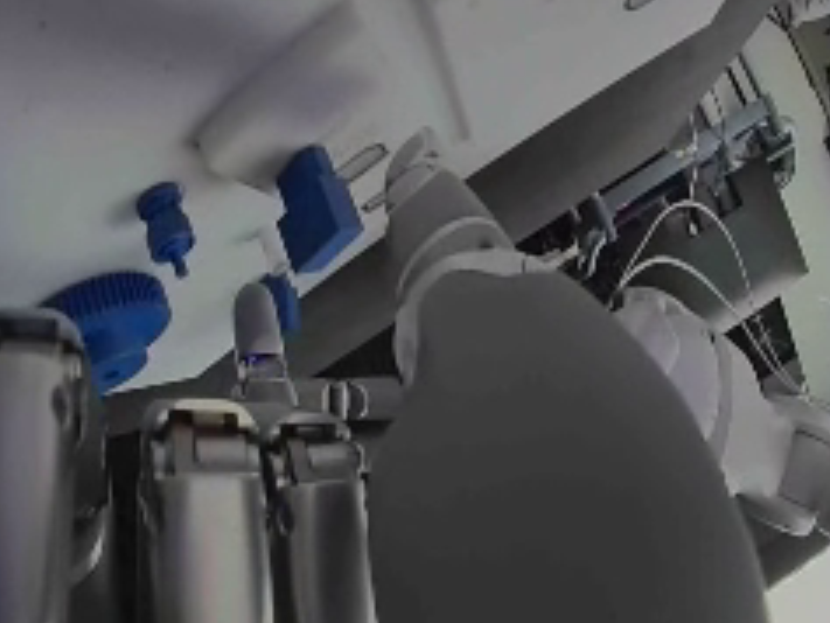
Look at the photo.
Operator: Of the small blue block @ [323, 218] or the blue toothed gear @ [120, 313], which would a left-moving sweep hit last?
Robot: the blue toothed gear
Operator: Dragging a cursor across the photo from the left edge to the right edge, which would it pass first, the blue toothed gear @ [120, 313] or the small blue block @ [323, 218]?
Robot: the blue toothed gear
